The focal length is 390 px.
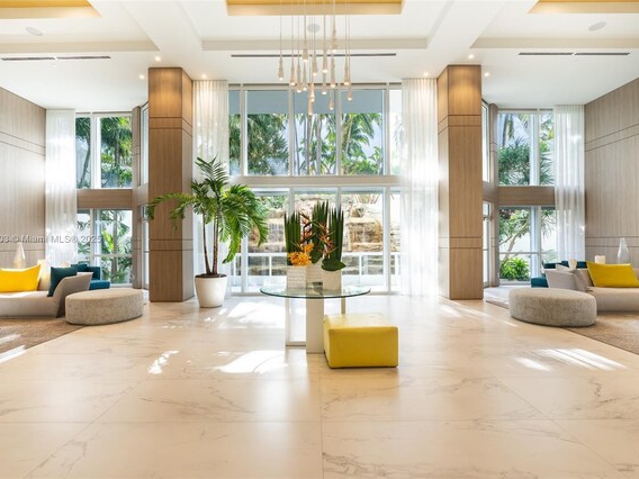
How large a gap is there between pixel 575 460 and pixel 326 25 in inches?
266

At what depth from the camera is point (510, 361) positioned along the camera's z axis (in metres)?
3.91

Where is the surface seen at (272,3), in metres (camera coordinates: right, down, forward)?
(-0.79, -3.97, 6.50)

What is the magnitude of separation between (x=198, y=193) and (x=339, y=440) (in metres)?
5.94

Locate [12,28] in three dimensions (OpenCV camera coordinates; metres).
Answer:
(-5.39, -3.71, 6.75)

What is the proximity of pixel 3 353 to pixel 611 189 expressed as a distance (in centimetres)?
1197

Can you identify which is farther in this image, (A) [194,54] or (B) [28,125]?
(B) [28,125]

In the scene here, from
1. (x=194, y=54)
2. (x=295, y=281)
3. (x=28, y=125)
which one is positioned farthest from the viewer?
(x=28, y=125)

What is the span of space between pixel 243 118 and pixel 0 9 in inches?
177

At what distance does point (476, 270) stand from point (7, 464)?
300 inches

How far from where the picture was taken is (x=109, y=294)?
235 inches

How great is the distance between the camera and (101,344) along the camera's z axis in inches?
183

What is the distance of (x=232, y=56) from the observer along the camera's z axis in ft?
24.8

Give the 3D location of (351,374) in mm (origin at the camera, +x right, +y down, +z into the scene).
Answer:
(294, 1248, 3552)

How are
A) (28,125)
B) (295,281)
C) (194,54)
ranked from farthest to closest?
(28,125), (194,54), (295,281)

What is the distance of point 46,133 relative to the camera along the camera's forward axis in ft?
33.1

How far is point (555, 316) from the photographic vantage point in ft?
18.0

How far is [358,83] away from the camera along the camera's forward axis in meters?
8.99

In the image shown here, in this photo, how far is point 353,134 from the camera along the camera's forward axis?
9.01m

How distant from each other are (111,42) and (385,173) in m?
6.05

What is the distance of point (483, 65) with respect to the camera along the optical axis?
799cm

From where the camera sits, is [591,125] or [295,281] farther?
[591,125]

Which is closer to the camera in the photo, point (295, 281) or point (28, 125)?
point (295, 281)
